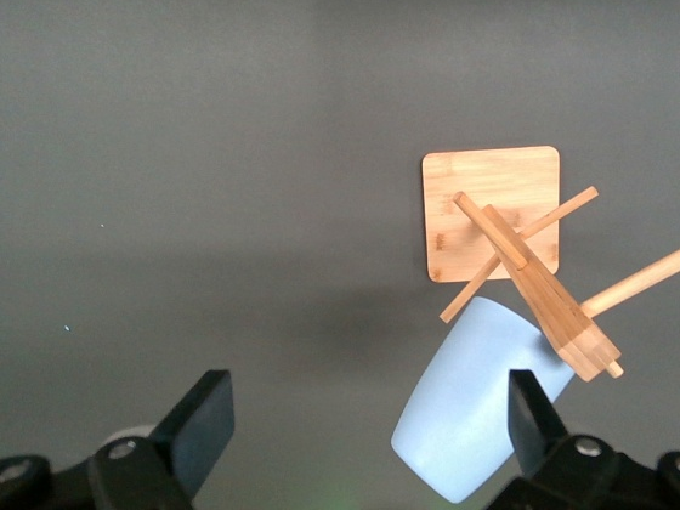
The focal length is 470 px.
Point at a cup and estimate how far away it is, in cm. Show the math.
Location: (476, 414)
Edges: (415, 474), (533, 325)
Apparent span = sqrt((533 - 415)**2 + (474 - 325)**2) = 190 px
True span ~ 10.9 cm
Depth = focal length * true span / apparent span = 470 * 10.9 / 190 = 27.0 cm
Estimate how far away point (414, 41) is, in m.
0.539
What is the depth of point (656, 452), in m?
0.649
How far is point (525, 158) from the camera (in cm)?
55.3
